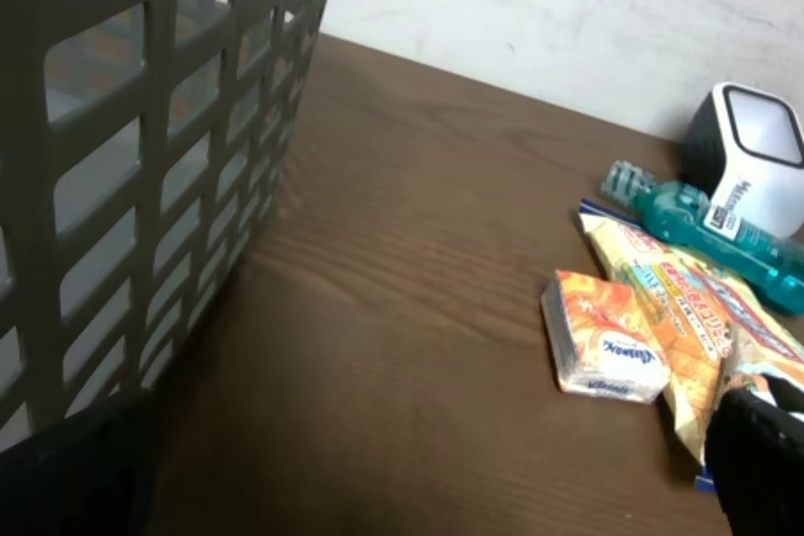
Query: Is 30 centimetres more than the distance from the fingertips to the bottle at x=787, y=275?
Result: No.
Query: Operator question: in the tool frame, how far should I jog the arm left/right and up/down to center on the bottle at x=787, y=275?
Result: Right 25.3 centimetres; down 14.4 centimetres.
